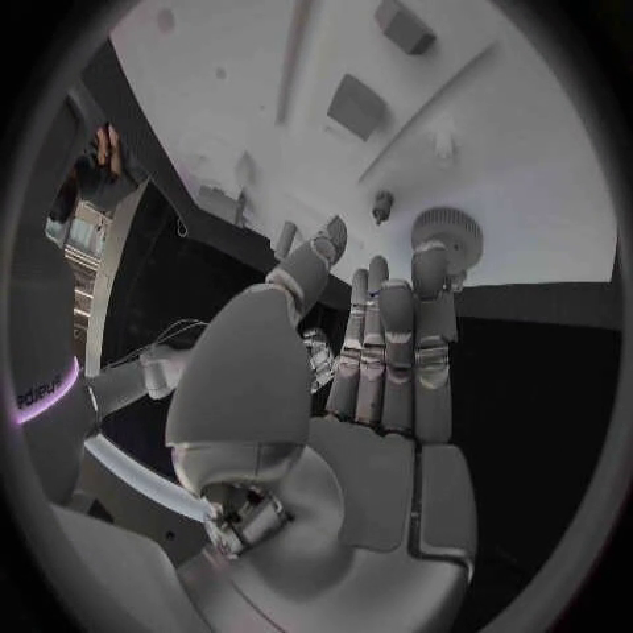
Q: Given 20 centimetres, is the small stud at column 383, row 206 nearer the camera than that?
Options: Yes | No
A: Yes
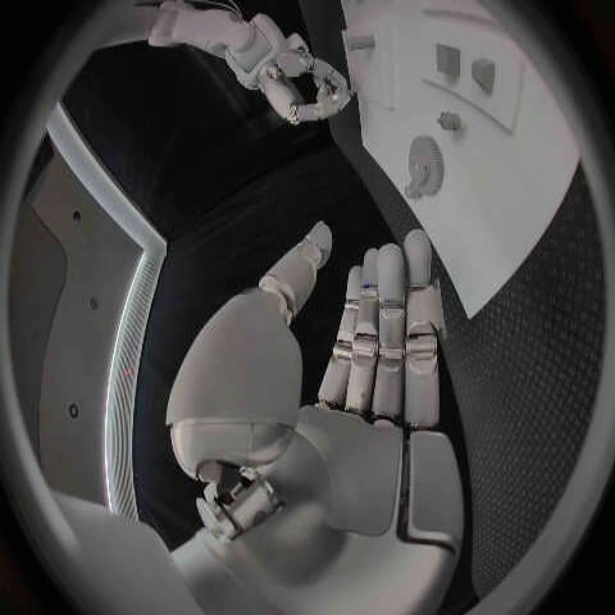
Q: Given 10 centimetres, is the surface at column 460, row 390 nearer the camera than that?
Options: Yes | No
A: No
